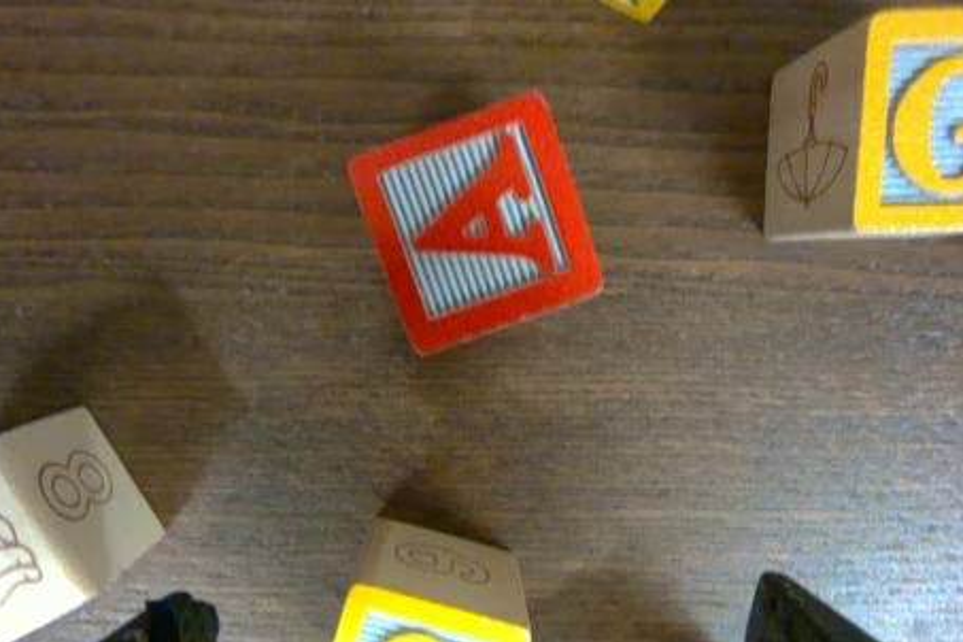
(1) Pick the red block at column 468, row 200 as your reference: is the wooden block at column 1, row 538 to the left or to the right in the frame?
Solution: left
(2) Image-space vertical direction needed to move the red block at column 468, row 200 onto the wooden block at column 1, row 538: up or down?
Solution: down
